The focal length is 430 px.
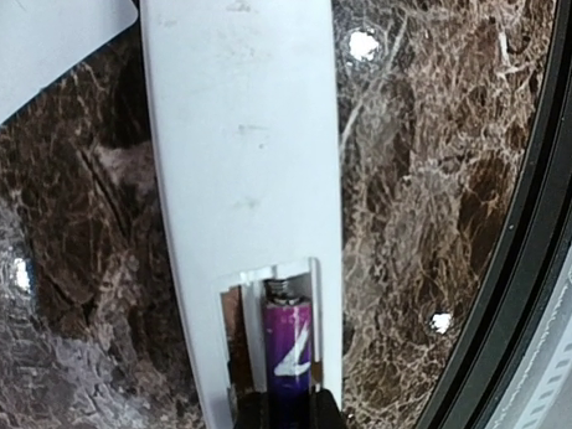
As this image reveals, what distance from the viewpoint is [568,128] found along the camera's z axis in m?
0.145

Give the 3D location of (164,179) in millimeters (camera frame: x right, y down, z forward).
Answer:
(-21, -6, 73)

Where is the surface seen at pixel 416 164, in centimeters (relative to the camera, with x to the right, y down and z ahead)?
(3.8, -1.4, 11.8)

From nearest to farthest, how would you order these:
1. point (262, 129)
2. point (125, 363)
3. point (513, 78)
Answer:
point (262, 129) → point (125, 363) → point (513, 78)

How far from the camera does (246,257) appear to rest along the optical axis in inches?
3.25

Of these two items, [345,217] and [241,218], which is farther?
[345,217]

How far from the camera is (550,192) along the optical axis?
15.0 cm

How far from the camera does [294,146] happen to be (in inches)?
3.11

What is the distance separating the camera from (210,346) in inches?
3.39

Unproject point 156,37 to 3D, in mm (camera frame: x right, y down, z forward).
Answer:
(-21, -29, 64)

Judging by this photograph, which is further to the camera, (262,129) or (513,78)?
(513,78)

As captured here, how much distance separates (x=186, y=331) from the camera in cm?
8.4

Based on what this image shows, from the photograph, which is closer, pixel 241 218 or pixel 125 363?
pixel 241 218

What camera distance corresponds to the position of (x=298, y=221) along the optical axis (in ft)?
0.276

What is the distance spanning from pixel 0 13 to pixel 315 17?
0.064 metres

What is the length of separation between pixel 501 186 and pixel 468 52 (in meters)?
0.049

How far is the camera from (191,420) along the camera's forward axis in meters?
0.116

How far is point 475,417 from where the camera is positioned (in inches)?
7.10

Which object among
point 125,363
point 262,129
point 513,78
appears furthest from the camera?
point 513,78

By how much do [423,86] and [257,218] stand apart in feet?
0.214

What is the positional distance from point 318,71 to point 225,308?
0.164 ft

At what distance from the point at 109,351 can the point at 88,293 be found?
0.058 feet

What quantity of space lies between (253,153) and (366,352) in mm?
87
